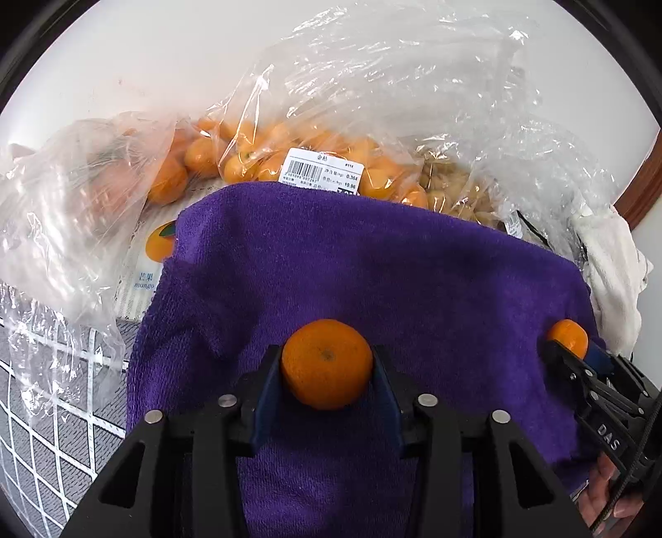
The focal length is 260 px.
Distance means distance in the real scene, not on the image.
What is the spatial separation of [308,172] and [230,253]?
0.08m

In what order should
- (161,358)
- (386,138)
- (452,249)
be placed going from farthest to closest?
1. (386,138)
2. (452,249)
3. (161,358)

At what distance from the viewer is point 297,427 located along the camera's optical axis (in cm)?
10.9

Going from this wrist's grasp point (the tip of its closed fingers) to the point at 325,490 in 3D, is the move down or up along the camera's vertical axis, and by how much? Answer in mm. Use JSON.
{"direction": "down", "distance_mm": 64}

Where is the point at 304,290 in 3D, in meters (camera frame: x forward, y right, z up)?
(0.143, -0.013, -0.002)

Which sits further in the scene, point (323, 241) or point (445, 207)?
point (445, 207)

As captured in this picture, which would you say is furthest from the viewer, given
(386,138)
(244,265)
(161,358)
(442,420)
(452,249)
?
(386,138)

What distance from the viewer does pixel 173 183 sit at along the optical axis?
0.16 metres

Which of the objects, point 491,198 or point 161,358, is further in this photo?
point 491,198

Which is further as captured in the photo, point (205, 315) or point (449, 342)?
point (449, 342)

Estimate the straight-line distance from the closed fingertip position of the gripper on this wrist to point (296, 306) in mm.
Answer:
31

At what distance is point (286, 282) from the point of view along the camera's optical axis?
14.2 centimetres

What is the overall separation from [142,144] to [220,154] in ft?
0.22

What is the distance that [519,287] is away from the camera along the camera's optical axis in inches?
6.74

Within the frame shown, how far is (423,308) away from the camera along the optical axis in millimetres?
151

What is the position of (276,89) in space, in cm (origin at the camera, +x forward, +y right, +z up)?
(14.7, -3.8, 15.0)

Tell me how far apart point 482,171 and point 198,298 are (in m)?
0.23

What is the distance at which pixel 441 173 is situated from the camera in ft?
0.62

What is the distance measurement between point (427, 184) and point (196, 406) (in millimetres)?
223

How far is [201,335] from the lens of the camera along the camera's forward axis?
0.10 meters

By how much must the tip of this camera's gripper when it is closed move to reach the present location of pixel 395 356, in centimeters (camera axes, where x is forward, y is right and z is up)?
(0.4, 3.8, -0.3)

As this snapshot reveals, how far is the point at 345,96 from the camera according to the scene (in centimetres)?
16.0

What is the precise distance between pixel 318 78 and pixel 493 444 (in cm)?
23.4

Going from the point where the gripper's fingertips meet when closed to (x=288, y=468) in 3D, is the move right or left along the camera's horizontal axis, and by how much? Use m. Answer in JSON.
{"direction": "left", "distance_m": 0.018}

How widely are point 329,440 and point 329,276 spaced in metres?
0.09

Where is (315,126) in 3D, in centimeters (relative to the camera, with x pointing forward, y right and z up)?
(16.9, -0.8, 12.5)

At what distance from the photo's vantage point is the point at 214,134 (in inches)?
6.57
